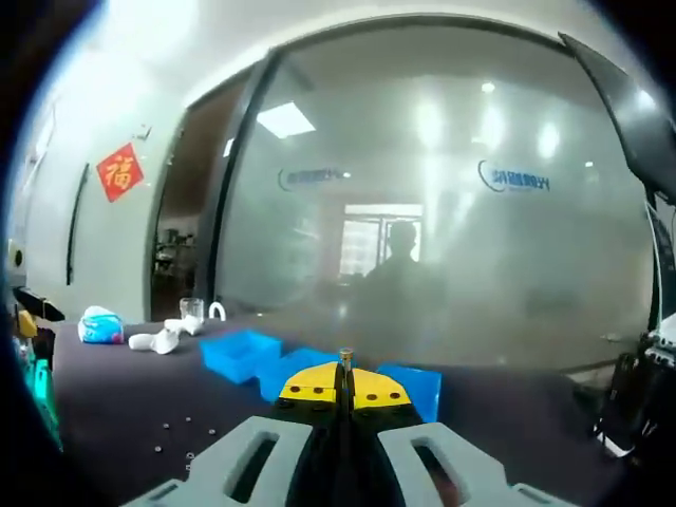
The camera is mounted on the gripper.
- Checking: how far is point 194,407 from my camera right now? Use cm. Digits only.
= 22.1
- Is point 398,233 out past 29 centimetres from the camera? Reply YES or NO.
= YES.
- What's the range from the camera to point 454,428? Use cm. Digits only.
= 24.4
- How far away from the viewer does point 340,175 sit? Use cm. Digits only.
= 64.6
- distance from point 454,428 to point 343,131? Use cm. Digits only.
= 82.0
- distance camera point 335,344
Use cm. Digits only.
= 61.8
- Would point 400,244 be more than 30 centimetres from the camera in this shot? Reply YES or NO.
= YES.
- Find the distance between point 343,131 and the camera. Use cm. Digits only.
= 65.6
